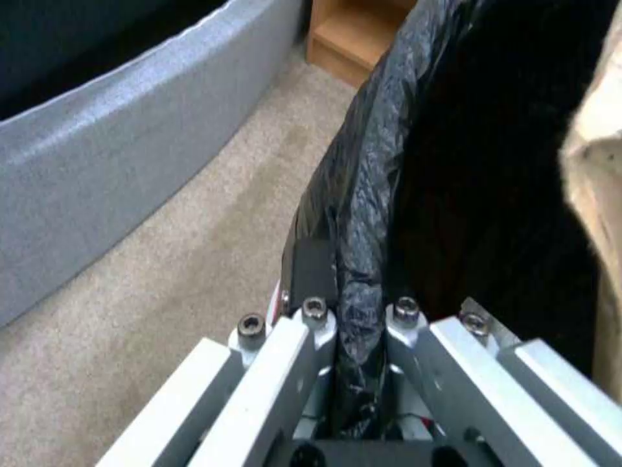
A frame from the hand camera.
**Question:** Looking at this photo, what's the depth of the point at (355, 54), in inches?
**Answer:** ~29.8 in

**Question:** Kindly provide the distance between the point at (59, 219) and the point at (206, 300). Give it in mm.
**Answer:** ~203 mm

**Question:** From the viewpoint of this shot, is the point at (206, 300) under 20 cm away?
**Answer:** no

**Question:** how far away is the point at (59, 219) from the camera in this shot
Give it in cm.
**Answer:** ~40.0 cm

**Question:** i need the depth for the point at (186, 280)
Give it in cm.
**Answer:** ~49.0 cm

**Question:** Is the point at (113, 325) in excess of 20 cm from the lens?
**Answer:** yes

